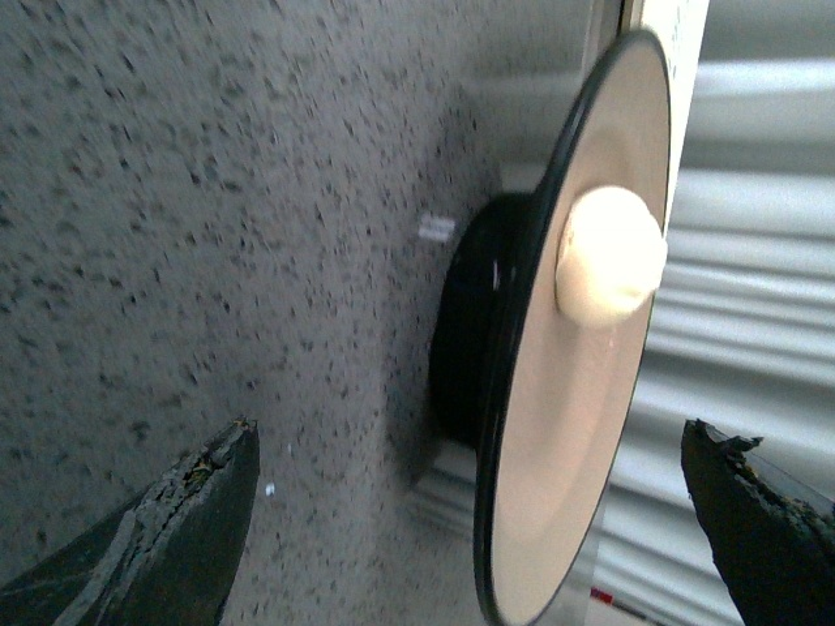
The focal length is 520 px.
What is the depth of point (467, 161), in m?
0.185
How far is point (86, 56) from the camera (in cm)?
7.7
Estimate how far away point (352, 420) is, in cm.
15.3
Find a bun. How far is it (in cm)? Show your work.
Location: (609, 254)
Endpoints: (592, 327), (629, 191)
Size in pixels = sqrt((629 - 592)^2 + (327 - 191)^2) = 141 px
Physical size ≈ 5.6 cm
Depth = focal length * physical size / size in pixels = 520 * 5.6 / 141 = 20.7 cm
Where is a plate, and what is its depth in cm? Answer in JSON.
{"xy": [548, 432], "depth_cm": 25.1}
